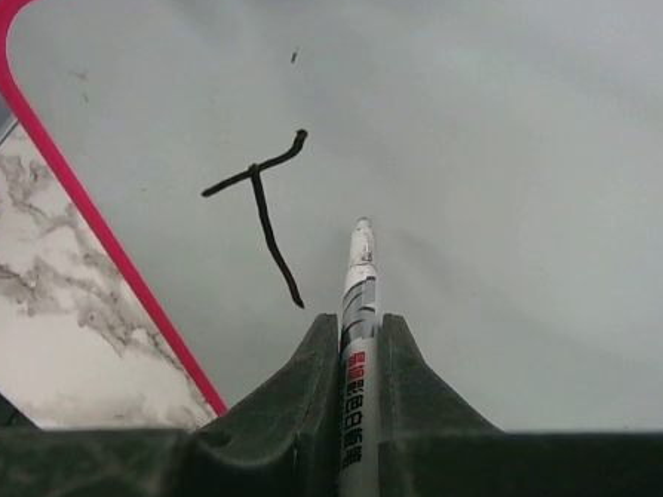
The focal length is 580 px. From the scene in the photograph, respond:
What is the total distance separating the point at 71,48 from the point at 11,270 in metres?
0.35

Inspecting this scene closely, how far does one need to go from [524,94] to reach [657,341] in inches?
4.99

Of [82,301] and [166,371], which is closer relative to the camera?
[166,371]

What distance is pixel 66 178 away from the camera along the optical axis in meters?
0.20

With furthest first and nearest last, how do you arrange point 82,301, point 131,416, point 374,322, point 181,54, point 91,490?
point 82,301 → point 131,416 → point 181,54 → point 374,322 → point 91,490

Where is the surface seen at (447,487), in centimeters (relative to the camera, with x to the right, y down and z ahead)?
(0.7, 1.4, 3.3)

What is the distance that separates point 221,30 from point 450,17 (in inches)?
2.65

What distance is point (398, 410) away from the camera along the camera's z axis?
3.34 inches

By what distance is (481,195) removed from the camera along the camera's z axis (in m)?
0.20

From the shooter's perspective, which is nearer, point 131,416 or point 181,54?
point 181,54

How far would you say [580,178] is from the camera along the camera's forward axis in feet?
0.64

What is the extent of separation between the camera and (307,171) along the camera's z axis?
0.640 ft

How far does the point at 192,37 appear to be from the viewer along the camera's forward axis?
0.576 feet

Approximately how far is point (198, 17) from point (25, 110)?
0.06 m

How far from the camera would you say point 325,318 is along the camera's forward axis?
5.57 inches

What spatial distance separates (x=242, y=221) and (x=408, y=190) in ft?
0.19

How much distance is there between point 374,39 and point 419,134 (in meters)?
0.03

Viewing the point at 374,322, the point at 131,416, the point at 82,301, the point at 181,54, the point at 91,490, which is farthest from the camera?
the point at 82,301

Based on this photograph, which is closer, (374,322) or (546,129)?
(374,322)

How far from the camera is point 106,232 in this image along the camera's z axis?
20.8 centimetres

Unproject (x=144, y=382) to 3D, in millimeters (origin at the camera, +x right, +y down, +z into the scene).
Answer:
(-126, 91, 407)

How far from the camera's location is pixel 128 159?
0.20 m

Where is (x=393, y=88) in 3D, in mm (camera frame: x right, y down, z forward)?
(20, -50, 181)
